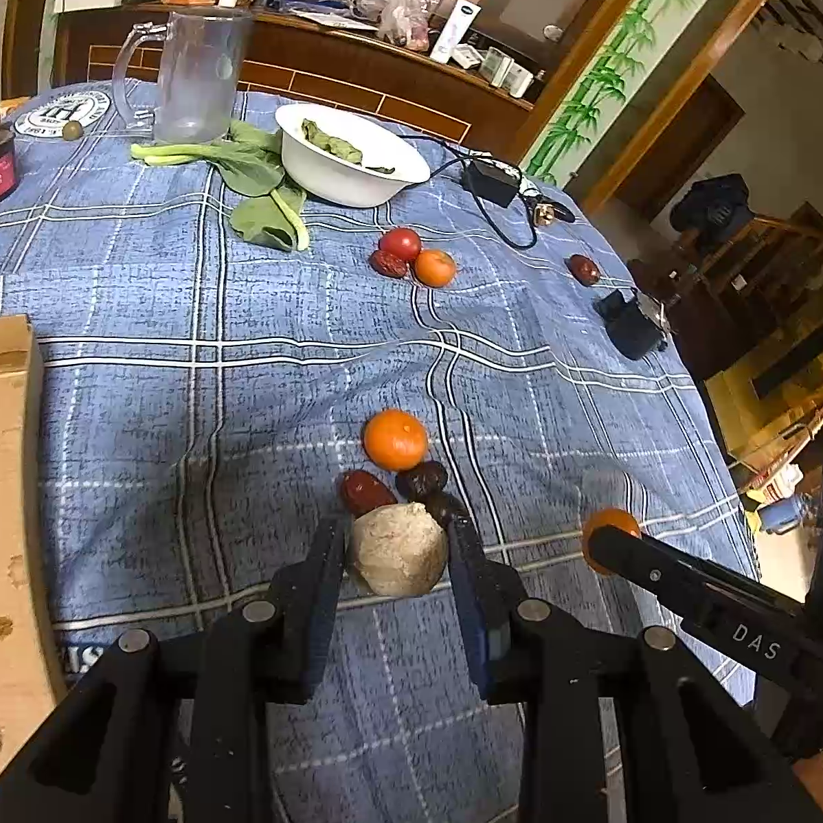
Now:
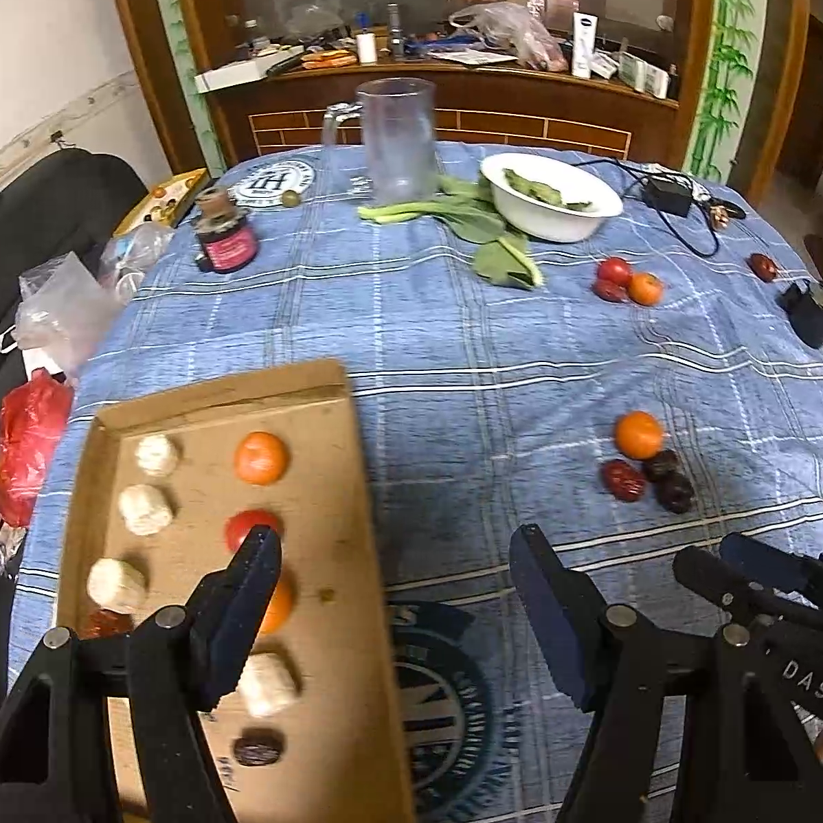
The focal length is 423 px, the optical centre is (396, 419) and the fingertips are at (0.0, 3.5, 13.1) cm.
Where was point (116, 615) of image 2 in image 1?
out of view
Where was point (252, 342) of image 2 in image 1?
out of view
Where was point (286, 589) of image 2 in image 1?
out of view
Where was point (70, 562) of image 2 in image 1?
out of view
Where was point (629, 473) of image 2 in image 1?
[375, 489]
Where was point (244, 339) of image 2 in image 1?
out of view
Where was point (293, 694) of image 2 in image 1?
out of view
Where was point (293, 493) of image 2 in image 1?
out of view
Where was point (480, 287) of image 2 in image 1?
[228, 242]
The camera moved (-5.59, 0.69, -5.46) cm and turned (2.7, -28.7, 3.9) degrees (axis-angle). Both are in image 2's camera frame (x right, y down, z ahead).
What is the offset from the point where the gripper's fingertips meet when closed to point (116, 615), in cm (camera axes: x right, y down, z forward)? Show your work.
Match in image 1: out of view, so can't triangulate
Depth by eye ≈ 20.2 cm
Right of the camera ≈ -17.6 cm
Down from the camera ≈ 12.4 cm
From the fingertips = (right, down, depth) - fingertips = (-17.6, 12.4, 20.2) - (0.0, 3.5, 13.1) = (-17.6, 8.9, 7.1) cm
Between the fingers? no
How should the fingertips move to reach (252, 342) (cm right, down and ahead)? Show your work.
Match in image 1: out of view, so can't triangulate
Depth by eye ≈ 32.5 cm
Right of the camera ≈ -11.7 cm
Down from the camera ≈ -6.2 cm
From the fingertips = (right, down, depth) - fingertips = (-11.7, -6.2, 32.5) - (0.0, 3.5, 13.1) = (-11.7, -9.7, 19.4) cm
Between the fingers? no
